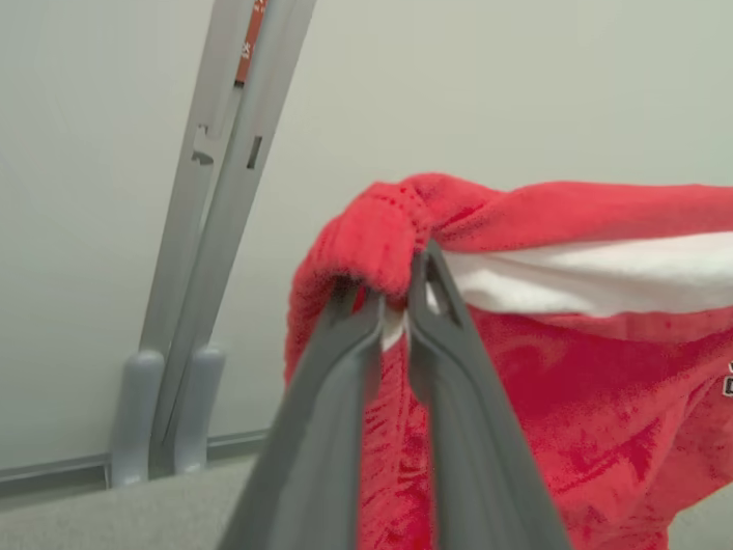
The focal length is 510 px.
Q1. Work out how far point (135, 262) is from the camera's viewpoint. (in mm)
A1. 481 mm

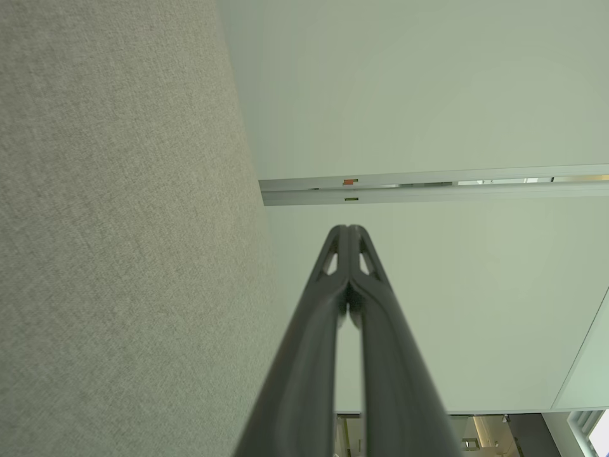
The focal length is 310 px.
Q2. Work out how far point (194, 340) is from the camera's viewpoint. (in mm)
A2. 266 mm

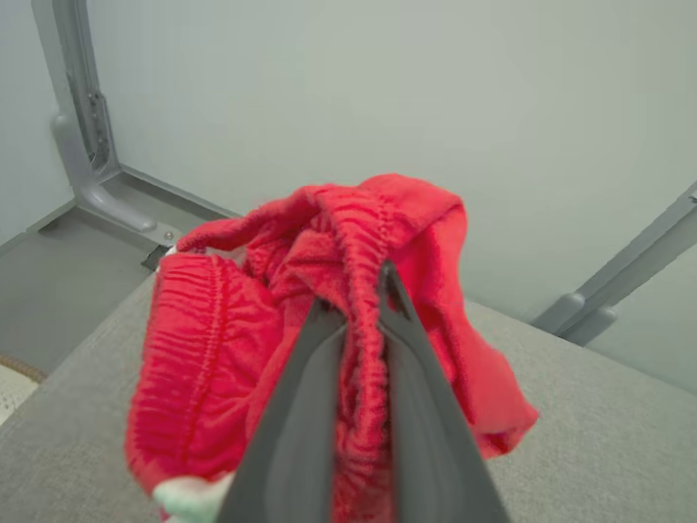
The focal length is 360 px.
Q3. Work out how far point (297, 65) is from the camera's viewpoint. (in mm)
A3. 526 mm

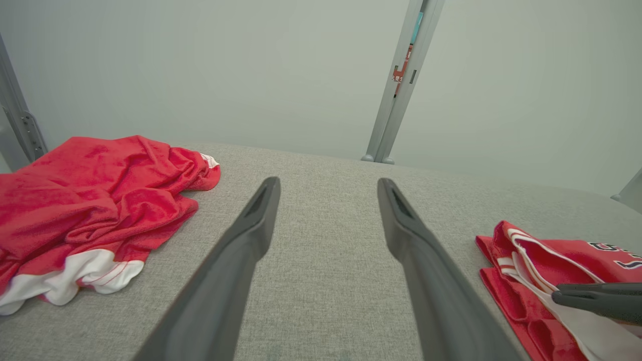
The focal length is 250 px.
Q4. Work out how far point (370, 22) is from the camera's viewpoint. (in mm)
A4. 575 mm

